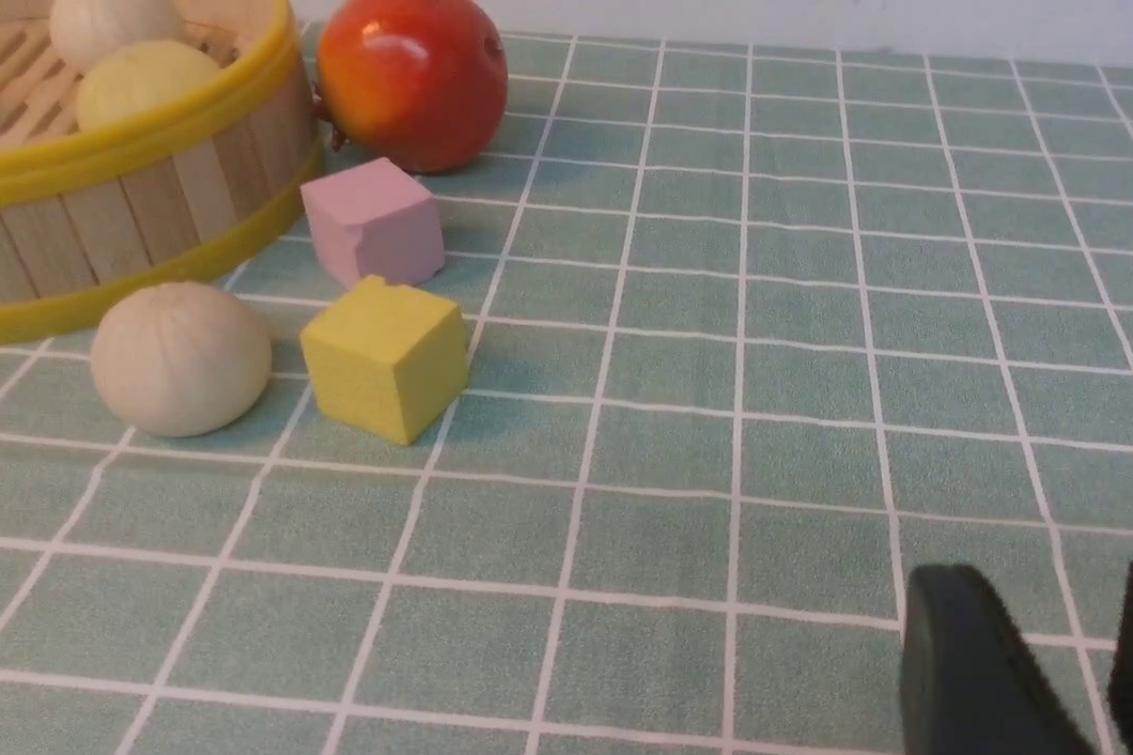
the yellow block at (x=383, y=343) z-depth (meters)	0.29
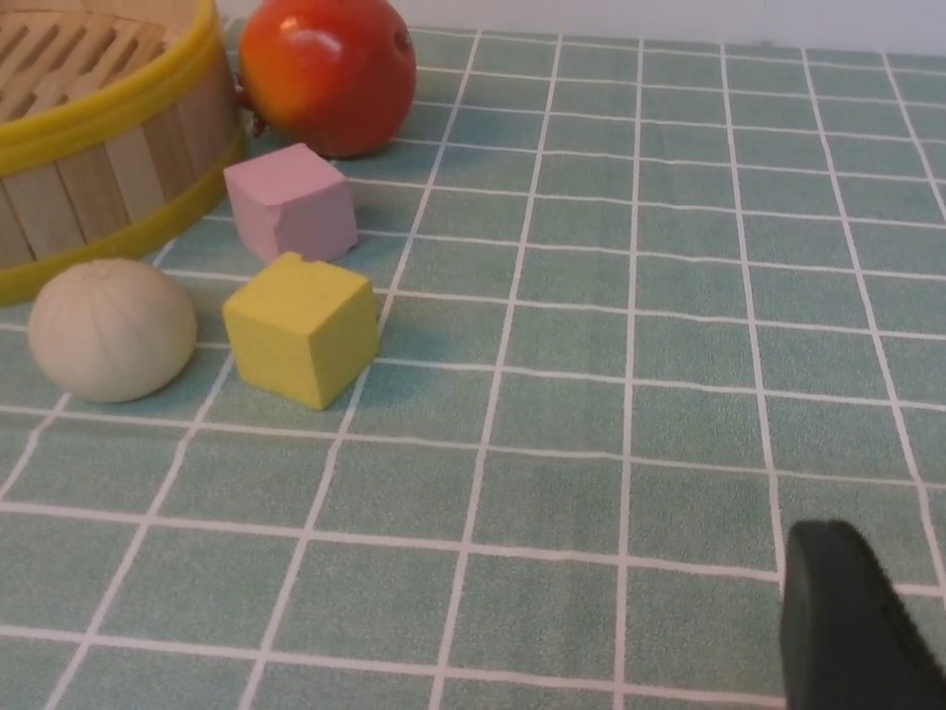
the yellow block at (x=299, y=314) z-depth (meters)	0.29
